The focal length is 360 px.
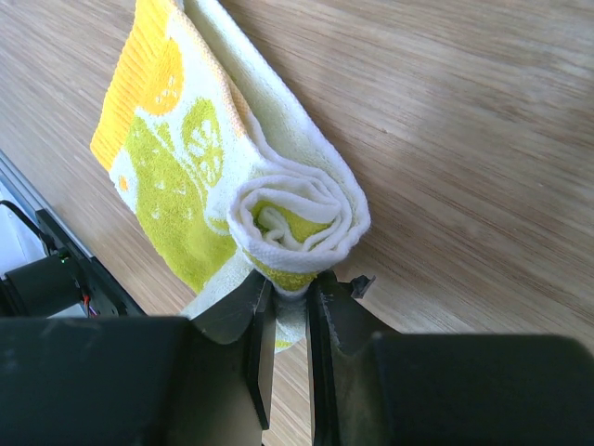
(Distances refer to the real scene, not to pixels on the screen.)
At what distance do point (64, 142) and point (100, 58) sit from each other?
0.132 metres

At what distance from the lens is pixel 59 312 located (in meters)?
0.421

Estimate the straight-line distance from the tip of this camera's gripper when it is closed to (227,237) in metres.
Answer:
0.033

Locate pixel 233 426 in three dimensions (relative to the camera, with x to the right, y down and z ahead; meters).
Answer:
(-0.011, 0.035, 0.063)

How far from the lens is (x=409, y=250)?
12.4 cm

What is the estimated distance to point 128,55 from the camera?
0.551ft

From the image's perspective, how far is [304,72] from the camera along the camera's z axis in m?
0.125

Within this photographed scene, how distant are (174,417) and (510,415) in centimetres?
3.0

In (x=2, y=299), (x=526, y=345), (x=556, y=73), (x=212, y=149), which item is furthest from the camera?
(x=2, y=299)

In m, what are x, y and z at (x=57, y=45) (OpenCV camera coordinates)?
(-0.168, -0.124, 0.251)

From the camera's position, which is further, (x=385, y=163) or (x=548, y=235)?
(x=385, y=163)

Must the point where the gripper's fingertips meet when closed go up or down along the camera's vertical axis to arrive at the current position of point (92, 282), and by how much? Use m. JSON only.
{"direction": "down", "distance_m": 0.045}

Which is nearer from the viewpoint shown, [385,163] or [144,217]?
[385,163]

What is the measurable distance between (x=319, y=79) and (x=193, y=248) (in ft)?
0.355

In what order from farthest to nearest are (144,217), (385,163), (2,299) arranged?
(2,299) > (144,217) > (385,163)

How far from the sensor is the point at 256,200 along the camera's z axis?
12.5 cm

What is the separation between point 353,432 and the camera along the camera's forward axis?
5.2 centimetres

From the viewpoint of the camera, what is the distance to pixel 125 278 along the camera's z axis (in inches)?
13.28

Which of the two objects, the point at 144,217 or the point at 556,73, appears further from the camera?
the point at 144,217

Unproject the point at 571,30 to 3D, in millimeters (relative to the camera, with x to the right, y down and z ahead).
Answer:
(58, -41, 77)

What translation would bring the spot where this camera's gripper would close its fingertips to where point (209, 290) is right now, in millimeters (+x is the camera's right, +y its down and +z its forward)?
(-38, 13, 18)

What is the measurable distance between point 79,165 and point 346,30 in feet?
0.936

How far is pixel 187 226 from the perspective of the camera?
182 mm

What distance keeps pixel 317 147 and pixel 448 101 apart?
0.149 feet

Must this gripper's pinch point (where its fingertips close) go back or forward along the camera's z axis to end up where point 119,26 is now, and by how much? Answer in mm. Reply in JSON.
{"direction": "forward", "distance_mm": 42}

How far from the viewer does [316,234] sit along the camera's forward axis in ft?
0.405

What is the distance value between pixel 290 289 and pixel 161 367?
9.0 cm
